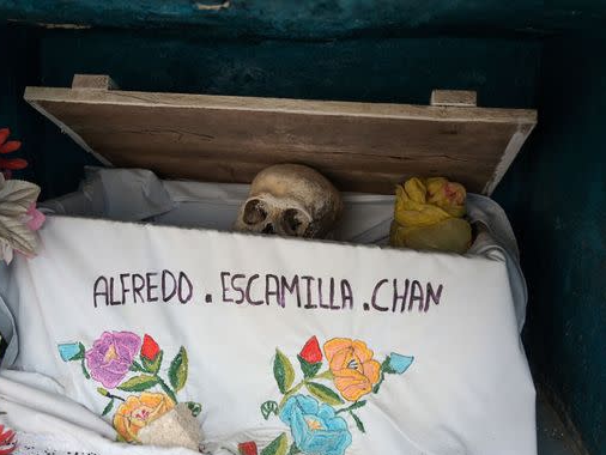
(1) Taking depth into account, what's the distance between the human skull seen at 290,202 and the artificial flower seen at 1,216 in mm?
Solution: 382
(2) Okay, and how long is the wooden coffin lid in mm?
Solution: 689
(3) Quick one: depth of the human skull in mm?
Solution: 1183
